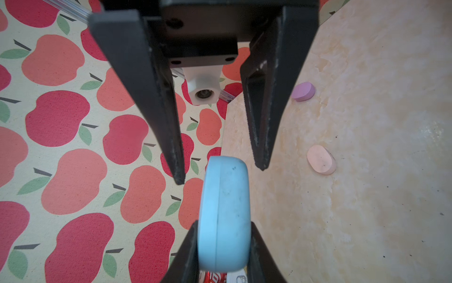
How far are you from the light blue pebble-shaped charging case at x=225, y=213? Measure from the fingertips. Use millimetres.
Something like 20 mm.
